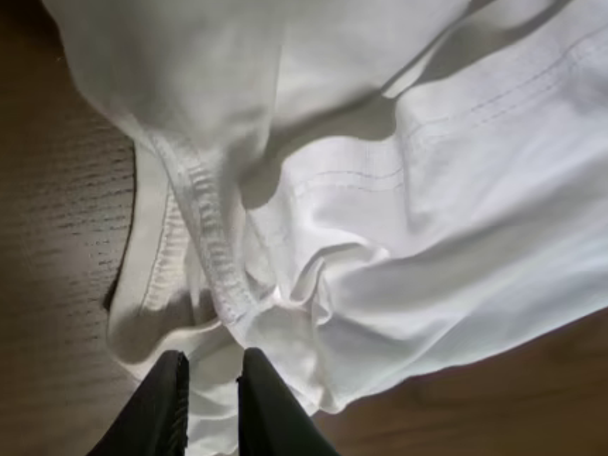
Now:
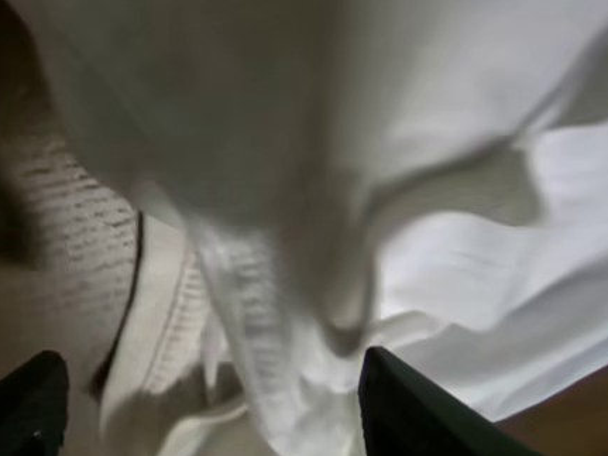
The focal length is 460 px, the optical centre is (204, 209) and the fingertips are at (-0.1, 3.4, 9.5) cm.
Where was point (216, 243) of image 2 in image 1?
[177, 163]
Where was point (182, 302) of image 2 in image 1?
[168, 231]
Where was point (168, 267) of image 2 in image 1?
[156, 199]
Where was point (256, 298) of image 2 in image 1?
[207, 205]
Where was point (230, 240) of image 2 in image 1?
[185, 158]
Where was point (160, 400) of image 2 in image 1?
[156, 316]
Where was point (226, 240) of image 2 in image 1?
[182, 159]
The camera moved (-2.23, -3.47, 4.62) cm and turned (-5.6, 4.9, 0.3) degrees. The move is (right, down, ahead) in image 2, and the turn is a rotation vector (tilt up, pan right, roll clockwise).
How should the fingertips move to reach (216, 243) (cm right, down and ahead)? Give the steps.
Same point in image 1: (177, 163)
Lens distortion: small
Without the rotation = (177, 163) rotated by (5.6, -4.9, -0.3) degrees = (136, 117)
Shift in y = 117 - 243 = -126 px
Pixels from centre = 117 - 209 = -92 px
Depth = (focal length * move down - pixels from centre * move ahead) / shift = (460 * (-3.47) - (-92) * 4.62) / (-126) = (-1596.2 - (-425.04)) / (-126) = -1171.16 / (-126) = 9.3 cm
Right of the camera = (x - centre x) * depth / focal length = (216 - 204) * 9.3 / 460 = 0.2 cm
Down from the camera = (y - centre y) * depth / focal length = (243 - 209) * 9.3 / 460 = 0.7 cm
From the fingertips = (right, down, depth) - fingertips = (0.2, 0.7, 9.3) - (-0.1, 3.4, 9.5) = (0.3, -2.7, -0.2) cm
Between the fingers? no
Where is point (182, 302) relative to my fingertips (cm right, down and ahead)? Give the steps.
Same point in image 1: (168, 231)
Lens distortion: small
Without the rotation = (168, 231) rotated by (5.6, -4.9, -0.3) degrees = (128, 186)
Shift in y = 186 - 302 = -116 px
Pixels from centre = 186 - 209 = -23 px
Depth = (focal length * move down - pixels from centre * move ahead) / shift = (460 * (-3.47) - (-23) * 4.62) / (-116) = (-1596.2 - (-106.26)) / (-116) = -1489.94 / (-116) = 12.8 cm
Right of the camera = (x - centre x) * depth / focal length = (182 - 204) * 12.8 / 460 = -0.6 cm
Down from the camera = (y - centre y) * depth / focal length = (302 - 209) * 12.8 / 460 = 2.6 cm
From the fingertips = (right, down, depth) - fingertips = (-0.6, 2.6, 12.8) - (-0.1, 3.4, 9.5) = (-0.5, -0.8, 3.3) cm
Between the fingers? no
